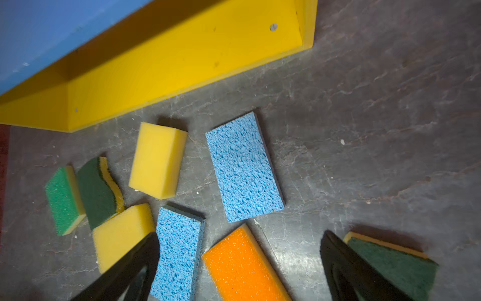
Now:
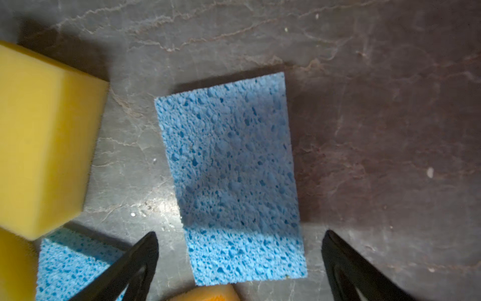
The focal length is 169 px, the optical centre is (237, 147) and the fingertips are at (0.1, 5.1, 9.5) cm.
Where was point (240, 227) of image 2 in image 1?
[245, 185]
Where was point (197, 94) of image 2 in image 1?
[221, 127]
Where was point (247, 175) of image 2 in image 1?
[245, 158]
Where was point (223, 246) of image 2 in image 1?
[239, 197]
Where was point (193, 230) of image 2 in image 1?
[224, 190]
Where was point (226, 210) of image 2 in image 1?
[238, 177]
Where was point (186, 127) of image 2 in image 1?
[218, 142]
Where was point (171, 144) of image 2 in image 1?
[212, 150]
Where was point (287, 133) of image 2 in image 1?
[259, 135]
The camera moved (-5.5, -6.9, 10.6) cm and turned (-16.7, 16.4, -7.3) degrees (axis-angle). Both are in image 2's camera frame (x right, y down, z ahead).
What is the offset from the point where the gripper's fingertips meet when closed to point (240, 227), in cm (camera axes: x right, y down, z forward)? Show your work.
In image 1: (245, 185)
Lens distortion: small
Corrected for the turn = (245, 185) rotated by (16.7, -16.4, 7.3) degrees = (194, 133)
Parallax in y = 133 - 227 = -94 px
Pixels from centre = 133 - 147 = -14 px
Depth = (focal length * move down - pixels from centre * move ahead) / parallax = (169 * (-6.9) - (-14) * 10.6) / (-94) = (-1166.1 - (-148.4)) / (-94) = -1017.7 / (-94) = 10.8 cm
Right of the camera ≈ 0.2 cm
Down from the camera ≈ 4.8 cm
From the fingertips = (right, down, depth) - fingertips = (0.2, 4.8, 10.8) - (0.1, 5.1, 9.5) = (0.1, -0.3, 1.3) cm
Would the fingertips close on that exact spot? maybe
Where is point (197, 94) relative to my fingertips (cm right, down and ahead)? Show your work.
In image 1: (221, 127)
Lens distortion: small
Corrected for the turn = (221, 127) rotated by (16.7, -16.4, 7.3) degrees = (172, 64)
Parallax in y = 64 - 94 = -30 px
Pixels from centre = 64 - 147 = -83 px
Depth = (focal length * move down - pixels from centre * move ahead) / parallax = (169 * (-6.9) - (-83) * 10.6) / (-30) = (-1166.1 - (-879.8)) / (-30) = -286.3 / (-30) = 9.5 cm
Right of the camera ≈ -2.3 cm
Down from the camera ≈ -2.8 cm
From the fingertips = (right, down, depth) - fingertips = (-2.3, -2.8, 9.5) - (0.1, 5.1, 9.5) = (-2.4, -7.9, 0.0) cm
Would the fingertips close on that exact spot? no
